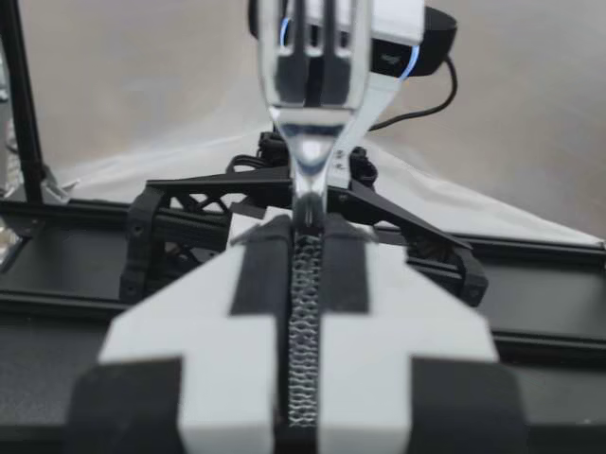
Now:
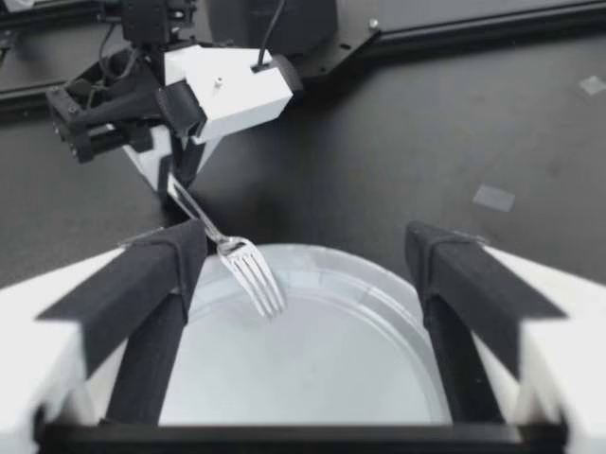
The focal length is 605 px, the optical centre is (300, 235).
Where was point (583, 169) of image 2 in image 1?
out of view
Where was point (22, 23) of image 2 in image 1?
[51, 216]
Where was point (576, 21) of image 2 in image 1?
[574, 355]
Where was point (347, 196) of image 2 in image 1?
out of view
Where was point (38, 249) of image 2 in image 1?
out of view
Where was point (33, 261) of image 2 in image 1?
out of view
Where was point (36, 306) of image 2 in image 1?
on the gripper
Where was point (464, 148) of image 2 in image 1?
out of view
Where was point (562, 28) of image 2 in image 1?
[561, 359]
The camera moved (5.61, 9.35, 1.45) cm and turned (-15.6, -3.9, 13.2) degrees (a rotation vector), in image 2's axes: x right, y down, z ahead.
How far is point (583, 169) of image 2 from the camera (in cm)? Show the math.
Same point in image 1: out of view, so can't triangulate
Estimated depth: about 46.9 cm
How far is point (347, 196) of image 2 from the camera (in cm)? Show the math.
Same point in image 1: out of view, so can't triangulate
Estimated depth: about 47.7 cm
